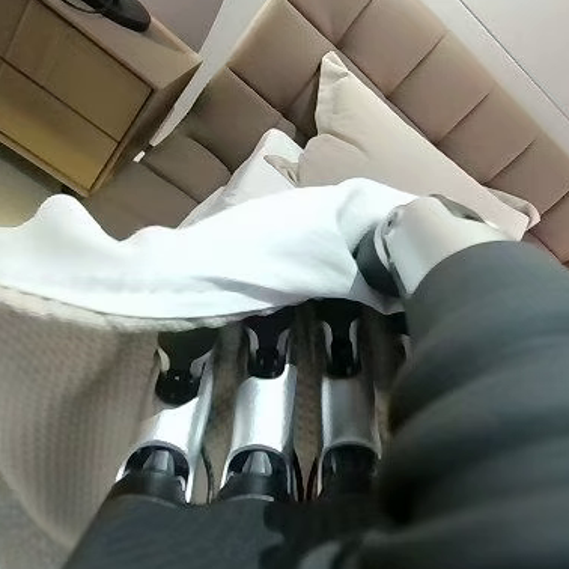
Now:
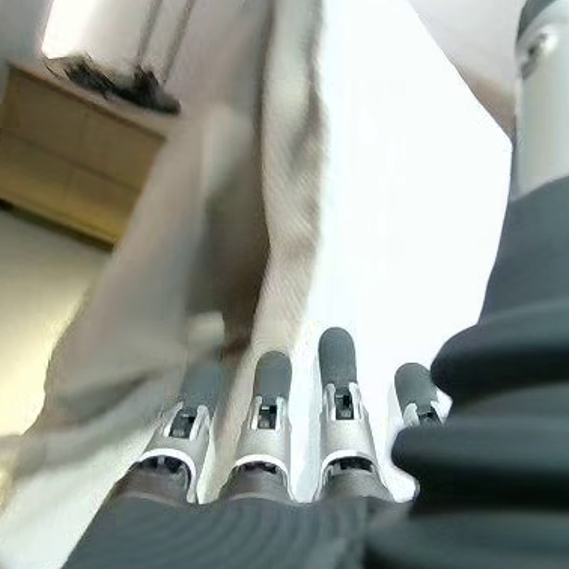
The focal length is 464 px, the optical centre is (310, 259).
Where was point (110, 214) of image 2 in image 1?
[37, 129]
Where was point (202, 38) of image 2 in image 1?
out of view
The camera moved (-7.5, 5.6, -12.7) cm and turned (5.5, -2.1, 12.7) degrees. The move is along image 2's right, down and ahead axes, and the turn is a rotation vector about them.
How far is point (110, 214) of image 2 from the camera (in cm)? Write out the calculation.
Same point in image 1: (37, 129)
Lens distortion: small
Corrected for the turn = (37, 129) rotated by (-5.5, 2.1, -12.7) degrees = (47, 236)
Parallax in x = 47 - 110 = -63 px
Pixels from centre = 47 - 310 = -263 px
Depth = (focal length × move right - pixels from centre × move ahead) / parallax = (464 × (-7.5) - (-263) × (-12.7)) / (-63) = (-3480 - 3340.1) / (-63) = -6820.1 / (-63) = 108.3 cm
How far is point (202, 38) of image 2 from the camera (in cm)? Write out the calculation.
Same point in image 1: out of view, so can't triangulate
Depth ≈ 127.6 cm
